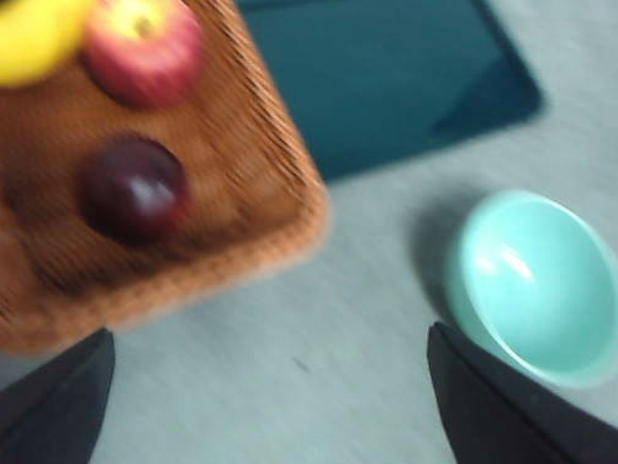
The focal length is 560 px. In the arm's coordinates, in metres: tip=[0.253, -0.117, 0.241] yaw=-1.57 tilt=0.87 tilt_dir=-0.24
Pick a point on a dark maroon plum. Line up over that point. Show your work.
Dark maroon plum: pixel (133, 193)
Going straight down, the gripper lands at: (170, 437)
Offset right in the image ≈ -0.035 m
Offset up in the image ≈ 0.109 m
Image right, in the arm's axes = (cos(yaw), sin(yaw)) = (cos(-1.57), sin(-1.57)) = (0.001, -1.000)
Image up, in the arm's axes = (-sin(yaw), cos(yaw)) = (1.000, 0.001)
Move = offset right × image right + offset up × image up = -0.035 × (0.001, -1.000) + 0.109 × (1.000, 0.001) = (0.109, 0.035) m
Goal = tip + move = (0.253, -0.117) + (0.109, 0.035) = (0.362, -0.082) m
Length of the move = √(0.109² + 0.035²) = 0.114 m
Lined up before the move (within 0.02 m)? 0.114 ≥ 0.02, so no
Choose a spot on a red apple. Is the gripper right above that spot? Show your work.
Red apple: pixel (144, 38)
Going straight down, the gripper lands at: (170, 437)
Offset right in the image ≈ -0.040 m
Offset up in the image ≈ 0.200 m
Image right, in the arm's axes = (cos(yaw), sin(yaw)) = (cos(-1.57), sin(-1.57)) = (0.001, -1.000)
Image up, in the arm's axes = (-sin(yaw), cos(yaw)) = (1.000, 0.001)
Move = offset right × image right + offset up × image up = -0.040 × (0.001, -1.000) + 0.200 × (1.000, 0.001) = (0.200, 0.040) m
Goal = tip + move = (0.253, -0.117) + (0.200, 0.040) = (0.453, -0.077) m
Length of the move = √(0.200² + 0.040²) = 0.204 m
Lined up (within 0.02 m)? 0.204 ≥ 0.02, so no
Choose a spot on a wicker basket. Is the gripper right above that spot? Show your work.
Wicker basket: pixel (37, 280)
Going straight down, the gripper lands at: (170, 437)
Offset right in the image ≈ -0.081 m
Offset up in the image ≈ 0.077 m
Image right, in the arm's axes = (cos(yaw), sin(yaw)) = (cos(-1.57), sin(-1.57)) = (0.001, -1.000)
Image up, in the arm's axes = (-sin(yaw), cos(yaw)) = (1.000, 0.001)
Move = offset right × image right + offset up × image up = -0.081 × (0.001, -1.000) + 0.077 × (1.000, 0.001) = (0.077, 0.081) m
Goal = tip + move = (0.253, -0.117) + (0.077, 0.081) = (0.330, -0.036) m
Length of the move = √(0.077² + 0.081²) = 0.112 m
Lined up (within 0.02 m)? 0.112 ≥ 0.02, so no
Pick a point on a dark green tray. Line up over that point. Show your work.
Dark green tray: pixel (400, 67)
Going straight down, the gripper lands at: (170, 437)
Offset right in the image ≈ 0.164 m
Offset up in the image ≈ 0.286 m
Image right, in the arm's axes = (cos(yaw), sin(yaw)) = (cos(-1.57), sin(-1.57)) = (0.001, -1.000)
Image up, in the arm's axes = (-sin(yaw), cos(yaw)) = (1.000, 0.001)
Move = offset right × image right + offset up × image up = 0.164 × (0.001, -1.000) + 0.286 × (1.000, 0.001) = (0.286, -0.164) m
Goal = tip + move = (0.253, -0.117) + (0.286, -0.164) = (0.539, -0.281) m
Length of the move = √(0.286² + (-0.164)²) = 0.330 m
Lined up before the move (within 0.02 m)? 0.330 ≥ 0.02, so no
